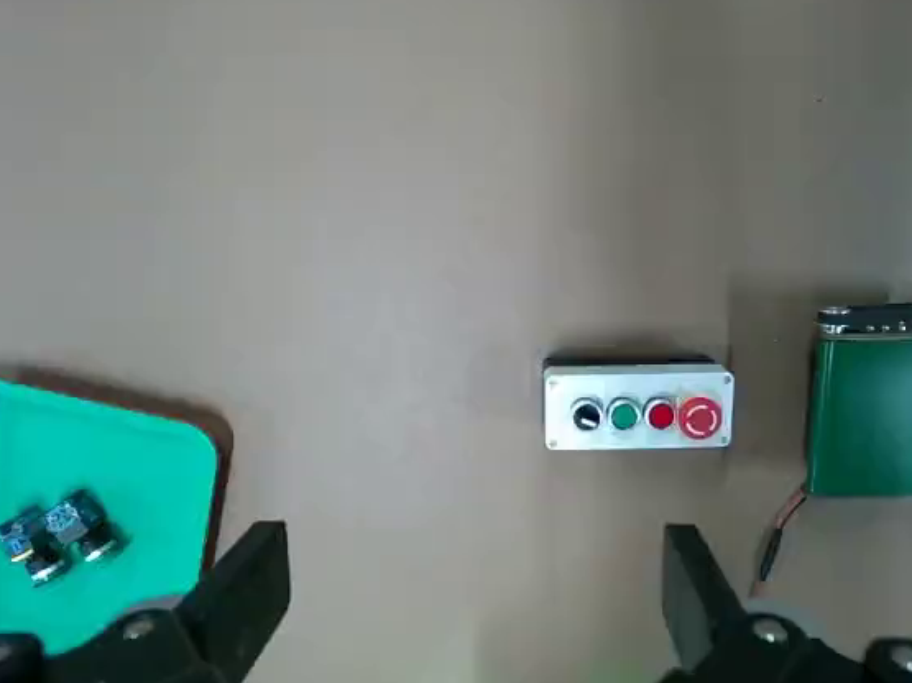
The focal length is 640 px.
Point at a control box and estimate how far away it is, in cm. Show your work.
Position in the image: (654, 404)
Edges: (544, 406), (732, 406)
Span in the image = 732 - 544 = 188 px
Real span: about 16.9 cm
Depth = focal length * real span / span in the image = 640 * 16.9 / 188 = 57.5 cm
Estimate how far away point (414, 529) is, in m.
0.674
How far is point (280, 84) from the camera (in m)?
0.589
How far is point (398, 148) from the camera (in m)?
0.600
